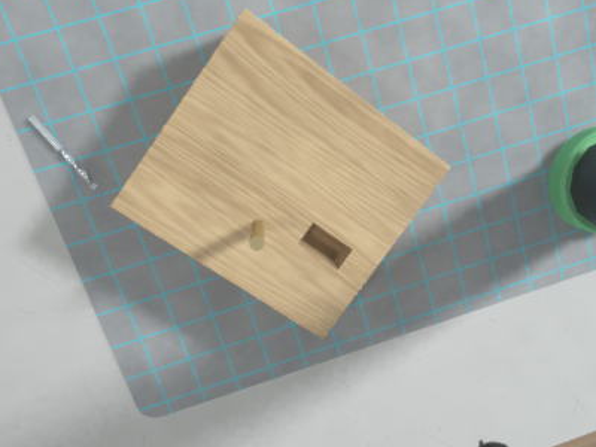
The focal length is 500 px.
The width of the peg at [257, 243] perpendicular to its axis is 0.9 cm.
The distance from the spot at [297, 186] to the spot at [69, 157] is 17.5 cm.
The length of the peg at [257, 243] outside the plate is 4.6 cm.
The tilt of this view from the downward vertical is 13°.
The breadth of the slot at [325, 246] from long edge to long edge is 1.8 cm.
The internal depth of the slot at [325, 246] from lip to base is 2.3 cm.
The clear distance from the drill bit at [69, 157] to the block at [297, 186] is 2.6 cm.
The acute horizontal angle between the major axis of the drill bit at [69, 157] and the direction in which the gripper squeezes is 54°.
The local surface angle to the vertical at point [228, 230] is 90°.
